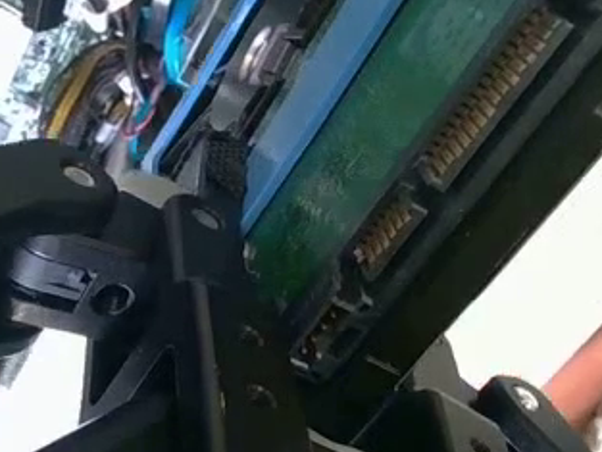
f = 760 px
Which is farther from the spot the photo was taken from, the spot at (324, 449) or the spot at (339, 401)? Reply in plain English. Comparing the spot at (324, 449) with the spot at (339, 401), the object at greater depth is the spot at (339, 401).
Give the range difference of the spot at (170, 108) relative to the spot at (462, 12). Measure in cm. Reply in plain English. Along the optical axis, the spot at (170, 108) lies beyond the spot at (462, 12) by 23.1 centimeters.
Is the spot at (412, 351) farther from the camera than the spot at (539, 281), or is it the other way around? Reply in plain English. Checking the spot at (412, 351) against the spot at (539, 281), the farther from the camera turns out to be the spot at (539, 281).
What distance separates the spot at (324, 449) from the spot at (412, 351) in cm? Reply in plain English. Going straight from the spot at (324, 449) to the spot at (412, 351) covers 2.4 centimeters.
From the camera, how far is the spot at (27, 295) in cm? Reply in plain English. Relative to the camera, the spot at (27, 295) sits at a depth of 9.9 centimeters.
